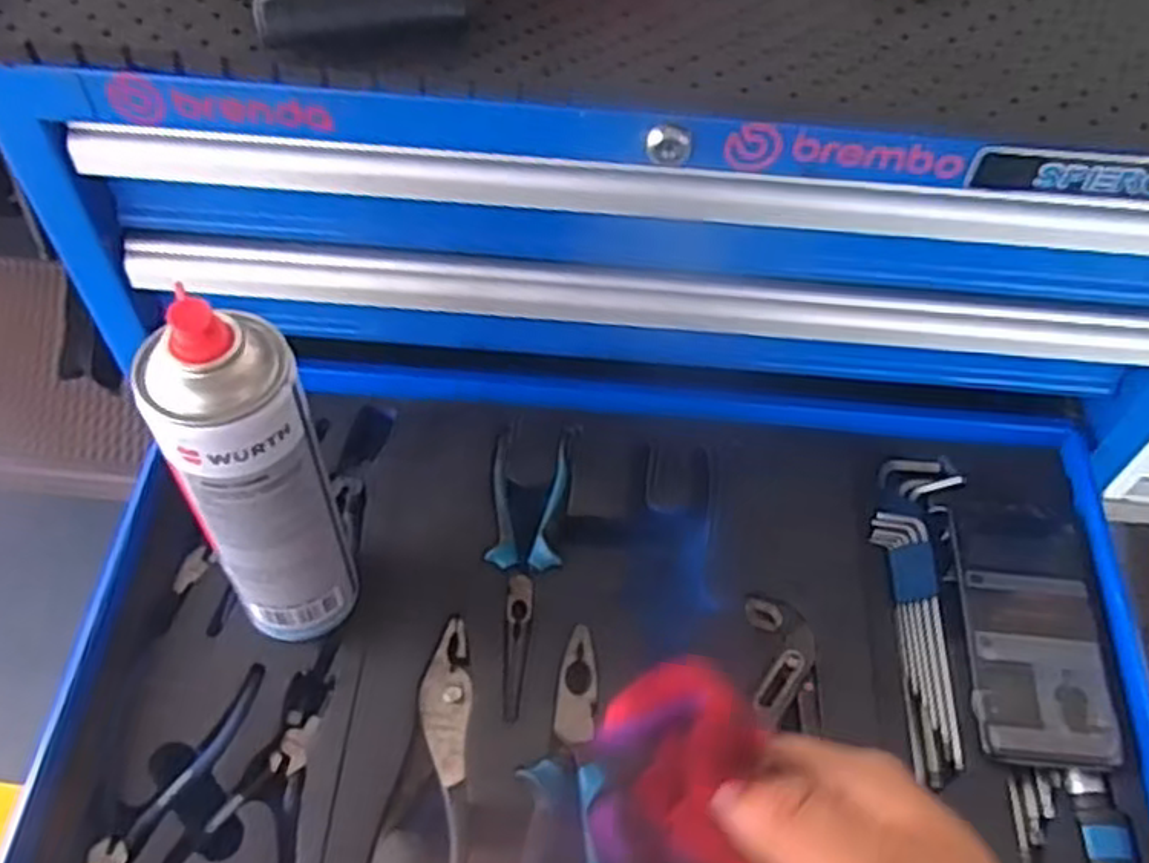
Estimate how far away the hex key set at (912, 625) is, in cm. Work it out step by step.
Opposite edges: (920, 459), (924, 785)
Actual size across the line of sight ~ 19.8 cm
Apparent size = sqrt((924 - 920)**2 + (785 - 459)**2) = 326 px
Focal length ~ 940 px
Distance from the camera = focal length * actual size / apparent size = 940 * 19.8 / 326 = 57.1 cm
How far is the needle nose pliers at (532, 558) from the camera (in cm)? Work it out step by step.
Opposite edges: (563, 433), (508, 724)
Actual size across the line of sight ~ 17.6 cm
Apparent size = sqrt((563 - 508)**2 + (724 - 433)**2) = 296 px
Distance from the camera = focal length * actual size / apparent size = 940 * 17.6 / 296 = 55.9 cm
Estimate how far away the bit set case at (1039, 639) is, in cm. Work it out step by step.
Opposite edges: (1021, 509), (1049, 769)
Actual size across the line of sight ~ 15.5 cm
Apparent size = sqrt((1049 - 1021)**2 + (769 - 509)**2) = 262 px
Distance from the camera = focal length * actual size / apparent size = 940 * 15.5 / 262 = 55.6 cm
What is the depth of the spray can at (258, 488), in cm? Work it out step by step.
Opposite edges: (172, 296), (337, 628)
Actual size across the line of sight ~ 17.9 cm
Apparent size = sqrt((337 - 172)**2 + (628 - 296)**2) = 371 px
Distance from the camera = focal length * actual size / apparent size = 940 * 17.9 / 371 = 45.4 cm
